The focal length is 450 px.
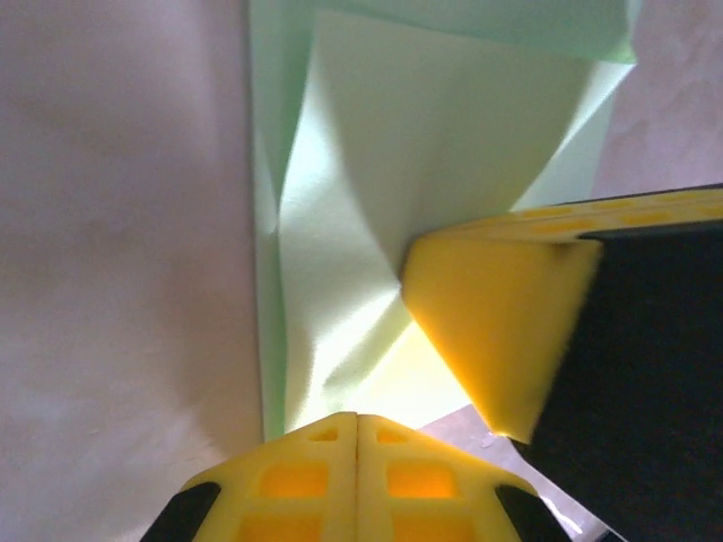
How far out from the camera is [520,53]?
0.09 m

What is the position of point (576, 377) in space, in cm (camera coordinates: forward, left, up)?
(6.2, -3.1, -1.4)

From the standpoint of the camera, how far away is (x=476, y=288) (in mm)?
74

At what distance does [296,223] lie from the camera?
77 mm

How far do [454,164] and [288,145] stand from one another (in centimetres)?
3.8

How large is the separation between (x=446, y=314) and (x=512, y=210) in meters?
0.04

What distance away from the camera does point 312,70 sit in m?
0.07

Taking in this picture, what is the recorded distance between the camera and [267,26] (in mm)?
62

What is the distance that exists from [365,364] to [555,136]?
0.07 m

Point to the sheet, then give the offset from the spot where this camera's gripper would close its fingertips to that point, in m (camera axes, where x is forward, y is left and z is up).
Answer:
(429, 147), offset (-0.007, -0.014, 0.059)

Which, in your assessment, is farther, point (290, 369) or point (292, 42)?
point (290, 369)

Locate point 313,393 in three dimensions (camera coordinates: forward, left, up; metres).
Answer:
(0.095, 0.009, -0.025)

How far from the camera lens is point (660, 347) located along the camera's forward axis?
0.184 feet

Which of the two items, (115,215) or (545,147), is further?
(545,147)

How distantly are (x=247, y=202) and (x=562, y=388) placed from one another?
2.16 inches

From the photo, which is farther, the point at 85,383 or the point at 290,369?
the point at 290,369

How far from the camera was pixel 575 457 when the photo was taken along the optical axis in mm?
64

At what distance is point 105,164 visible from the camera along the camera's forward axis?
0.190ft
